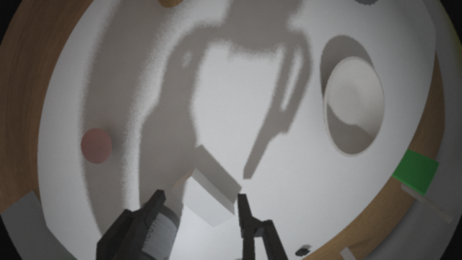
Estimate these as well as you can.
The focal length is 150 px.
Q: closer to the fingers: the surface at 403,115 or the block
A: block
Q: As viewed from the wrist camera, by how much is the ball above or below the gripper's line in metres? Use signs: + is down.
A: -0.056
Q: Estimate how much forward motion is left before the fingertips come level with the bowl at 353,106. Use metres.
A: 0.014
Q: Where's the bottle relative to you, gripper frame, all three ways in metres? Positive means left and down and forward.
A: [0.041, 0.034, -0.029]
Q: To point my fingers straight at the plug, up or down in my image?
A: down
